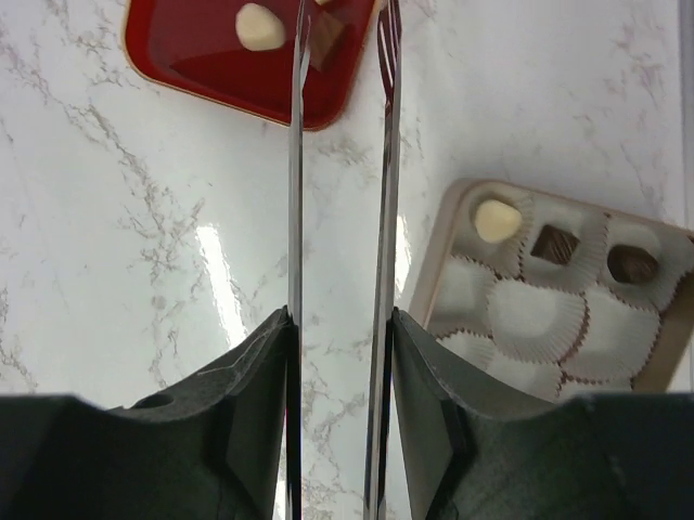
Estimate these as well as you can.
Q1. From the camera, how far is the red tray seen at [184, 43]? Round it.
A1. 31 centimeters.

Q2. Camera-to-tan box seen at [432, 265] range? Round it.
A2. 31 centimeters.

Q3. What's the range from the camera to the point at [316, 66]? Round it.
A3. 30 centimeters.

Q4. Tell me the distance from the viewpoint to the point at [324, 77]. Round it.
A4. 32 centimeters.

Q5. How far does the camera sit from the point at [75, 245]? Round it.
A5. 35 centimeters.

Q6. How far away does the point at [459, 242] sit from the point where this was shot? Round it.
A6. 32 centimeters.

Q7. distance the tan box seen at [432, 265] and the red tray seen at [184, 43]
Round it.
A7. 25 centimeters.

